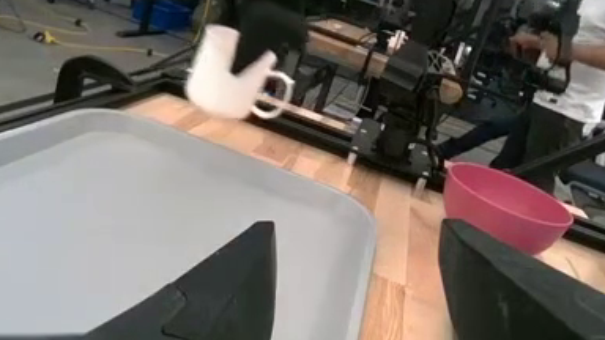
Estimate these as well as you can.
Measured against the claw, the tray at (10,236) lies left.
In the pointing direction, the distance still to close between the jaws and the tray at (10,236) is 230mm.
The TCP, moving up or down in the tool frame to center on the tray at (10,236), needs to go 127mm down.
